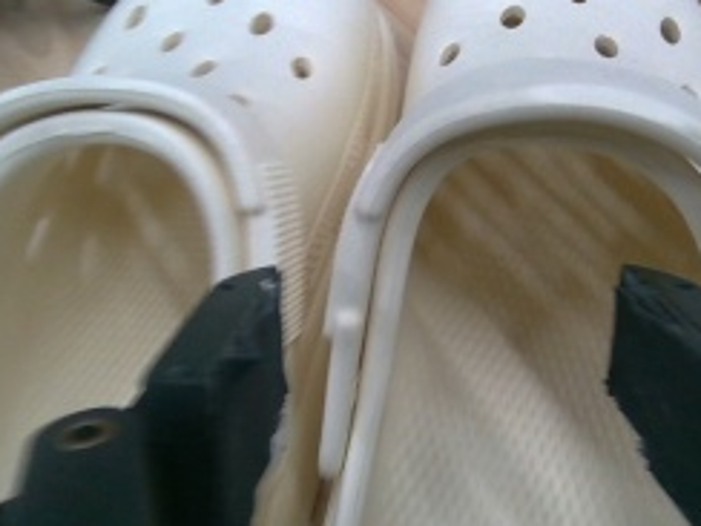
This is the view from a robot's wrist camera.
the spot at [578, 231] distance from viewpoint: 19.4 centimeters
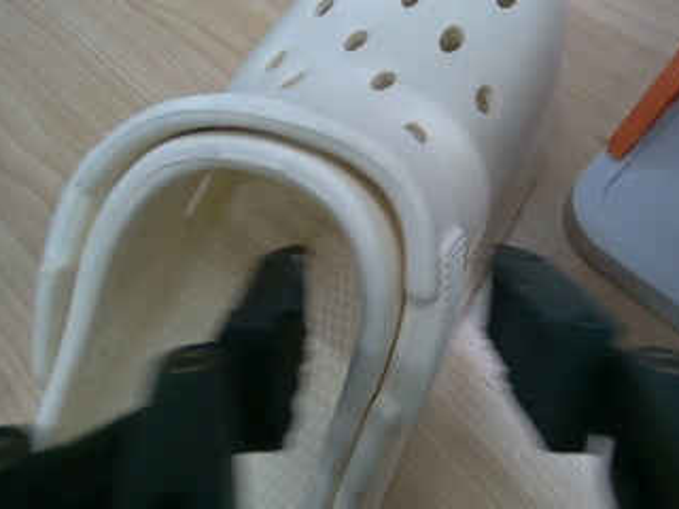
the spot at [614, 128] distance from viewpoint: 16.8 centimeters
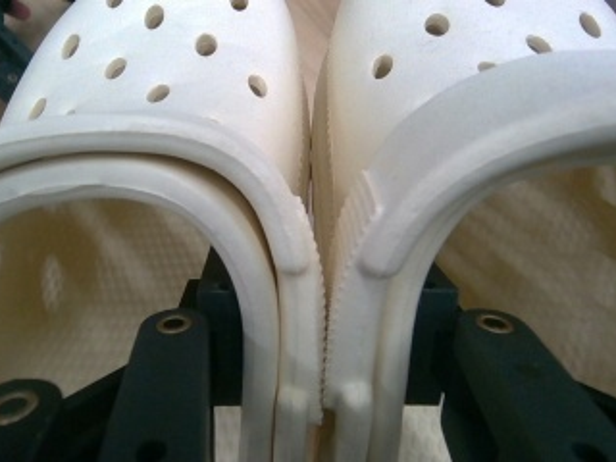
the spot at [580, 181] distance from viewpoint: 15.8 centimeters
